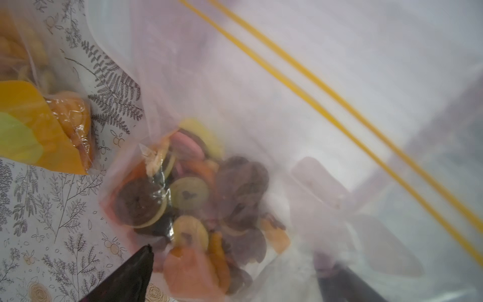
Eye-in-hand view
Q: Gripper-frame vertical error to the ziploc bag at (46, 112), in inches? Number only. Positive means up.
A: 2.2
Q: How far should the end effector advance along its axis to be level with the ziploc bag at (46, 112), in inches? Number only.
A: 2.9
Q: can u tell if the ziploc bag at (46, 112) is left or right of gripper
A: left
